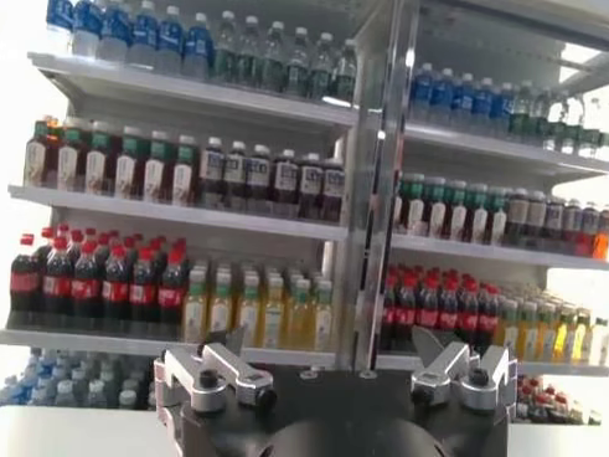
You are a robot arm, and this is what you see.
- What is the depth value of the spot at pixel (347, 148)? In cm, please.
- I'd estimate 126.7cm.
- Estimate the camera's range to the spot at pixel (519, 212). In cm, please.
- 133.1cm.
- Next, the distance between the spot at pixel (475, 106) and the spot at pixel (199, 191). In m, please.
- Close to 0.930m.
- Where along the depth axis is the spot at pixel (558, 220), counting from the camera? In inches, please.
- The spot at pixel (558, 220) sits about 53.3in away.
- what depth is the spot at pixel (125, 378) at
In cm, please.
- Looks like 117.0cm.
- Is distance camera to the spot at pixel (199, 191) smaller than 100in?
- yep
